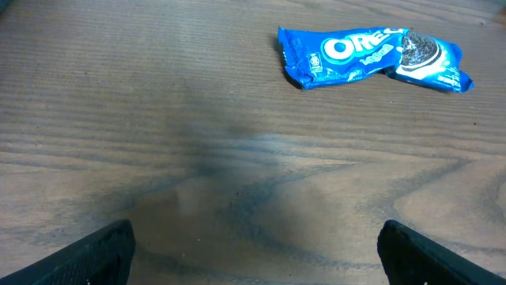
[request] Tell me the width of the blue pack at 330,58 in the real world.
[reply] 4.7cm
[request] How big is the blue pack at 330,58 along its longest side?
[reply] 10.6cm
[request] the depth at the blue pack at 330,58?
[reply] 21.6cm
